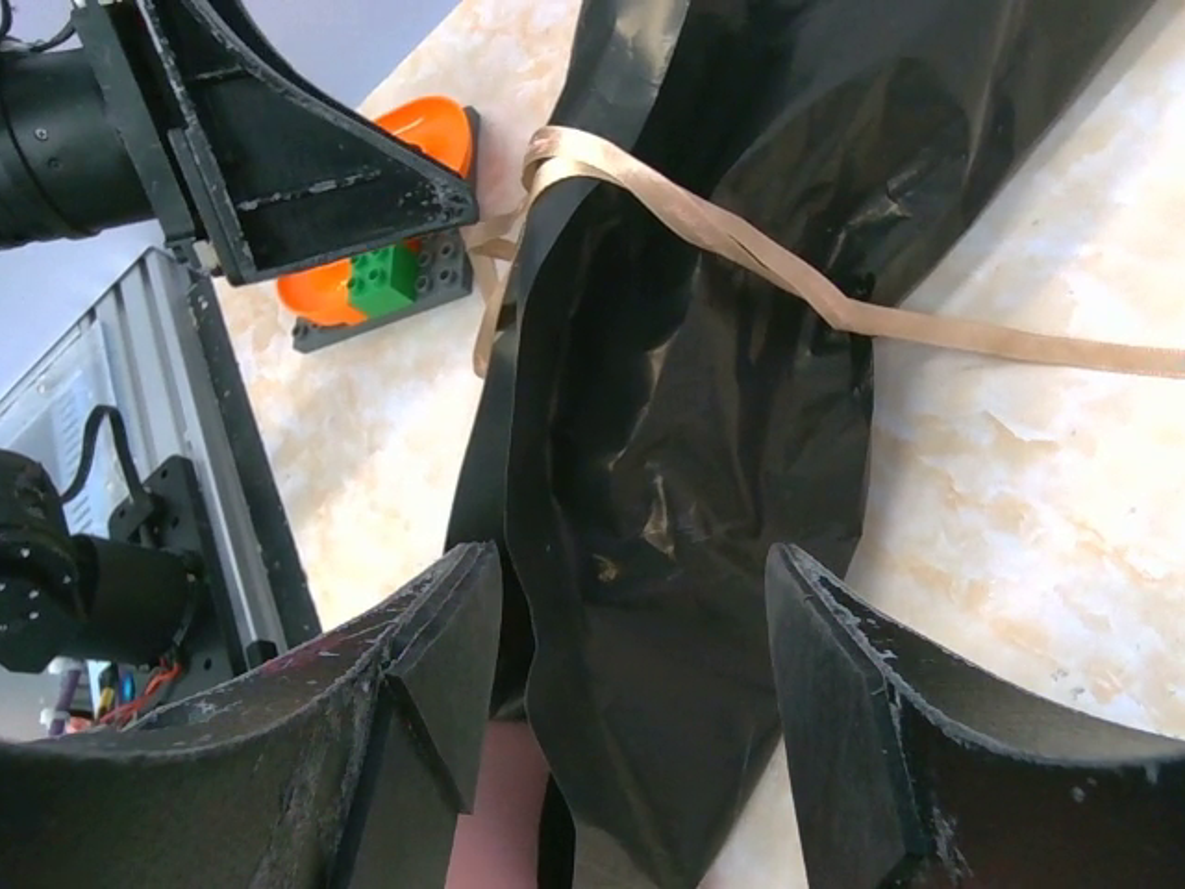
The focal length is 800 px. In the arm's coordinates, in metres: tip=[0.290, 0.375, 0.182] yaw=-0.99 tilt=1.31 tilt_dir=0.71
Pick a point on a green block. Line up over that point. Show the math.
Green block: at (386, 278)
Spot straight below the gripper: (835, 675)
Error right in the picture ≈ -0.214 m
Error up in the picture ≈ 0.213 m
Picture right, in the arm's axes = (cos(yaw), sin(yaw)) = (cos(-0.99), sin(-0.99)) = (0.549, -0.836)
Picture up, in the arm's axes = (-sin(yaw), cos(yaw)) = (0.836, 0.549)
Move = error right × picture right + error up × picture up = -0.214 × (0.549, -0.836) + 0.213 × (0.836, 0.549) = (0.061, 0.296) m
New position = tip + move = (0.290, 0.375) + (0.061, 0.296) = (0.351, 0.671) m
Distance to move = √(0.061² + 0.296²) = 0.302 m
Lined up to begin with (within 0.02 m)? 0.302 ≥ 0.02, so no
